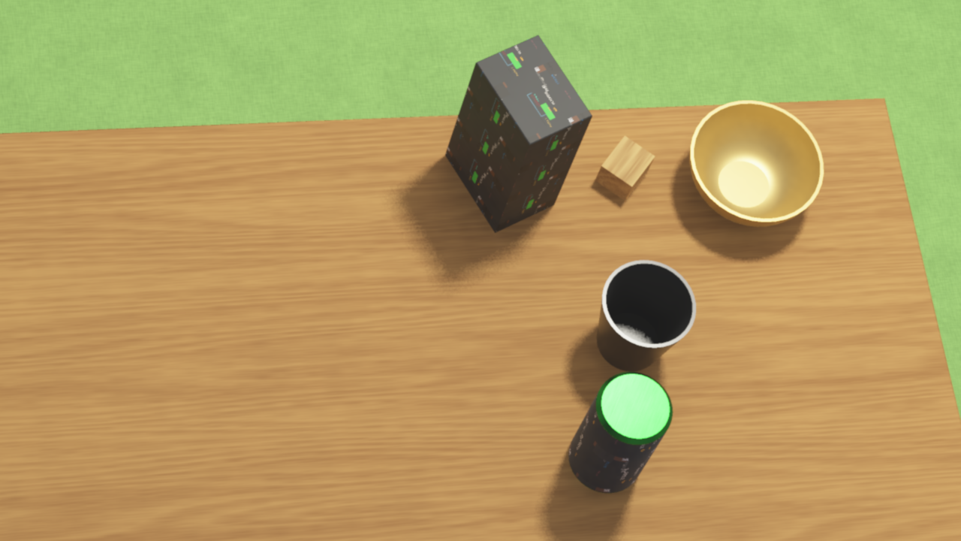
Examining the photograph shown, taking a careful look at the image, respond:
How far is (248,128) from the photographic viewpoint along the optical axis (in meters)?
2.262

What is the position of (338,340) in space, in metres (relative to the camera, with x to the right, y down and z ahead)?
(-0.125, 0.062, 2.185)

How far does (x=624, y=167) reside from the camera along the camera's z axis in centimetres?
227.9

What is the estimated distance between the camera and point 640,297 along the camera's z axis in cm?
222.1

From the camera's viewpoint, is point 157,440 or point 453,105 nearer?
point 157,440

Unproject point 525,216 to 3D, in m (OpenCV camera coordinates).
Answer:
(0.041, -0.050, 2.263)

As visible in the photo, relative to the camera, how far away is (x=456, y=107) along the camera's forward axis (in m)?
3.224

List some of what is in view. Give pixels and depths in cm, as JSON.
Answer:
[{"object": "bowl", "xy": [755, 163], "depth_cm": 233.4}, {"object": "cup", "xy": [643, 314], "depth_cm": 223.8}]

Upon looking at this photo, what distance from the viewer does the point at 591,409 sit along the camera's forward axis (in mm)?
2085

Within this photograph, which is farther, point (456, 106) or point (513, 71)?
point (456, 106)

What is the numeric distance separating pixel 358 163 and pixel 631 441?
395mm

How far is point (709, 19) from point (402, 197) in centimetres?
118.9

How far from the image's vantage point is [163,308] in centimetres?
217.0

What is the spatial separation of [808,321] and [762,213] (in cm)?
11.3

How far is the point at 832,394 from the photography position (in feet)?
7.370

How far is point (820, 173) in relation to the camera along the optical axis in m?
2.286

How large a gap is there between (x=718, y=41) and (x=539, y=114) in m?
1.257

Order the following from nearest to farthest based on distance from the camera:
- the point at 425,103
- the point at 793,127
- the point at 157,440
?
the point at 157,440
the point at 793,127
the point at 425,103
